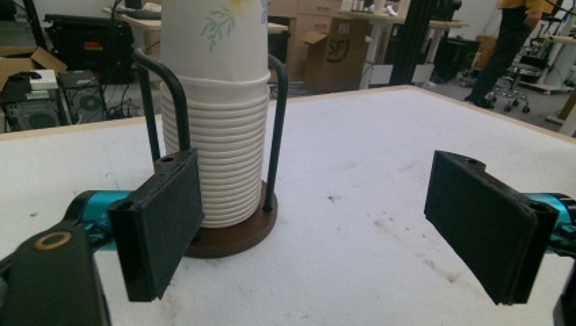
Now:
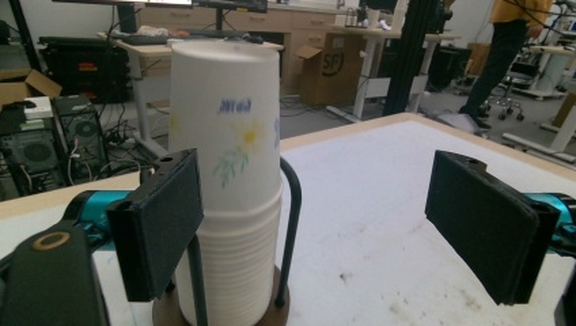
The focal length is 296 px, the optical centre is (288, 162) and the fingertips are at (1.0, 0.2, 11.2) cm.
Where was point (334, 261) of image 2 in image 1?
[324, 186]
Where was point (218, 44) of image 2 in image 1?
out of view
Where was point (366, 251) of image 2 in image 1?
[355, 181]
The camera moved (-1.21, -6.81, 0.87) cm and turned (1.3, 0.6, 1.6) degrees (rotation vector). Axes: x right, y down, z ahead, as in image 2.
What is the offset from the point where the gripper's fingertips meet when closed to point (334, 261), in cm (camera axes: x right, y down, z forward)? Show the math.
In image 1: (324, 186)
Lens distortion: small
Without the rotation = (324, 186) rotated by (-1.3, -0.6, -1.6) degrees = (322, 192)
Shift in y = 192 - 261 = -69 px
Pixels from centre = 192 - 162 = 30 px
Depth = (focal length * move down - pixels from centre * move ahead) / shift = (296 * (-6.81) - 30 * 0.87) / (-69) = (-2015.76 - 26.1) / (-69) = -2041.86 / (-69) = 29.6 cm
Right of the camera = (x - centre x) * depth / focal length = (334 - 288) * 29.6 / 296 = 4.6 cm
Down from the camera = (y - centre y) * depth / focal length = (261 - 162) * 29.6 / 296 = 9.9 cm
Offset = (right, down, depth) - fingertips = (4.6, 9.9, 29.6) - (1.0, 0.2, 11.2) = (3.6, 9.7, 18.4) cm
Between the fingers? no
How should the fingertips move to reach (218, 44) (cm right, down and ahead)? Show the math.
In image 1: out of view, so can't triangulate
Depth ~ 14.9 cm
Right of the camera = (x - centre x) * depth / focal length = (218 - 288) * 14.9 / 296 = -3.5 cm
Down from the camera = (y - centre y) * depth / focal length = (44 - 162) * 14.9 / 296 = -5.9 cm
Offset = (right, down, depth) - fingertips = (-3.5, -5.9, 14.9) - (1.0, 0.2, 11.2) = (-4.5, -6.1, 3.7) cm
Between the fingers? no
